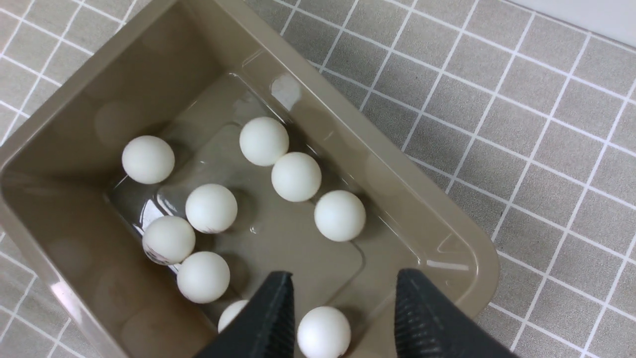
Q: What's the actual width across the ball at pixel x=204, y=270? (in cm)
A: 3.9 centimeters
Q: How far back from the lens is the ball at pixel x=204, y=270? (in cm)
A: 34.3 centimeters
